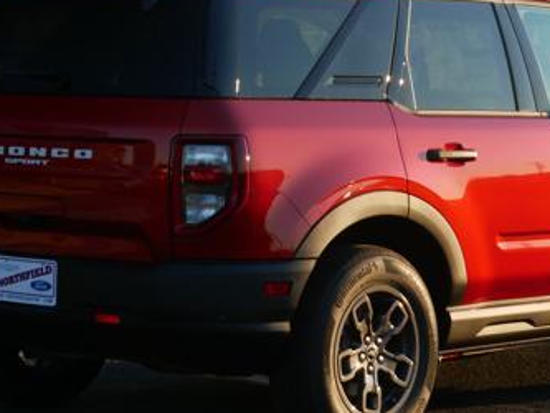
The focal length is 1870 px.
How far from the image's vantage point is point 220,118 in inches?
278

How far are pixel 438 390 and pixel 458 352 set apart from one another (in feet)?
3.45

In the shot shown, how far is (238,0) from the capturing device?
731 centimetres

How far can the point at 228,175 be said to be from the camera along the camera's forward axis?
277 inches

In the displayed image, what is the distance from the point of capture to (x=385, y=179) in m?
7.54

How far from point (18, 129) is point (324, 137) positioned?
1.21 meters

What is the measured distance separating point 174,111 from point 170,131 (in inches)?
3.6

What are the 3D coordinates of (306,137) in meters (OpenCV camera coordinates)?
(0.12, -0.27, 7.27)

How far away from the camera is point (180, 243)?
23.2ft

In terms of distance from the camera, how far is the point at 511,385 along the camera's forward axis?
9.34m

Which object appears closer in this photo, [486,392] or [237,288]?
[237,288]

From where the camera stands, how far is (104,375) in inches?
378

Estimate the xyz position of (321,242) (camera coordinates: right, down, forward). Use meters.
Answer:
(0.18, 0.14, 7.28)

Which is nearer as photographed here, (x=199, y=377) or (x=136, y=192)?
(x=136, y=192)

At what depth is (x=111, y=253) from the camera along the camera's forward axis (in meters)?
7.19

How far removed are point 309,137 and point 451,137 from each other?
2.87 feet

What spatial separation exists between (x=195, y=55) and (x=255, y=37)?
0.86 feet

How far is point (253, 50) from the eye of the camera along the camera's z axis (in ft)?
23.9

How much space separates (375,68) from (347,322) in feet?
3.53

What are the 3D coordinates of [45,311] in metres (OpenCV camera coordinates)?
(-0.90, 0.41, 7.32)
